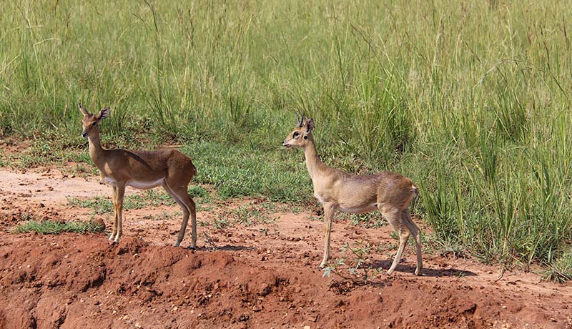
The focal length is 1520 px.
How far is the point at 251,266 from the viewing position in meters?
11.6

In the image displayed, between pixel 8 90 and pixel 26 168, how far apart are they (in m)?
2.29

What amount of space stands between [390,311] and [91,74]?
10.5 meters

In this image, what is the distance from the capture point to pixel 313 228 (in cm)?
1441

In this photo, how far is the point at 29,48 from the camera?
20.2 m

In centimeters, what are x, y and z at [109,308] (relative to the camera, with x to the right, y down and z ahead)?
(-130, 106, 1118)

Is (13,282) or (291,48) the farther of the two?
(291,48)

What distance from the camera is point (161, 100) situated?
19.5m

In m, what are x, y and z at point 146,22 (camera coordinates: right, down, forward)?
(-2.18, -2.22, 23.81)

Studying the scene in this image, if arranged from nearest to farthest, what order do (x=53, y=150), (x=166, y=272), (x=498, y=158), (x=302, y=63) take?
(x=166, y=272) < (x=498, y=158) < (x=53, y=150) < (x=302, y=63)

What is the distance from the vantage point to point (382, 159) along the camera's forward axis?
16.7 meters

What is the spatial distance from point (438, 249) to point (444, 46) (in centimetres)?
459

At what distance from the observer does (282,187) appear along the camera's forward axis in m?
16.0

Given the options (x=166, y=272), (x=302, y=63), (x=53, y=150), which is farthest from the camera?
(x=302, y=63)

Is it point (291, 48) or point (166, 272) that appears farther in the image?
point (291, 48)

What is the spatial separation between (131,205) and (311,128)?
9.93 feet

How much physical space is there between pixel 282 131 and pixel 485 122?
4228 millimetres

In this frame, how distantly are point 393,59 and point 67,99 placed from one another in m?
4.11

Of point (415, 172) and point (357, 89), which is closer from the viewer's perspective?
point (415, 172)

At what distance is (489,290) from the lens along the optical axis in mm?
11297

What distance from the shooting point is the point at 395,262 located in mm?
11695

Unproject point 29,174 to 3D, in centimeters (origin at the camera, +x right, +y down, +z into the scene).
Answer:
(-282, 11, 1673)

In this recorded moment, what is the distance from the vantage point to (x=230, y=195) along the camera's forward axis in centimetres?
1581
